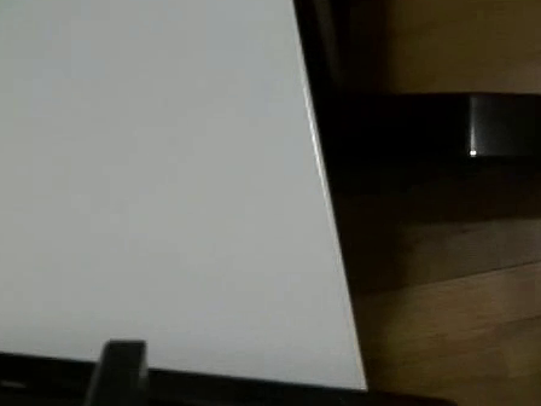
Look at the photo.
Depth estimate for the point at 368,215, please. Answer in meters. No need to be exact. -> ~1.14m
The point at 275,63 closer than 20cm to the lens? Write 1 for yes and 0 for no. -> 0
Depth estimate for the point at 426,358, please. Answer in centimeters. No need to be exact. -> ~108cm
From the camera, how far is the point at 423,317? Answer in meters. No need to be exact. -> ~1.10m
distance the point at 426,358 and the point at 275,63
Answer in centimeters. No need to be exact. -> ~77cm
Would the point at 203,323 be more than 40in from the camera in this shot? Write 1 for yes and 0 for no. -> 0
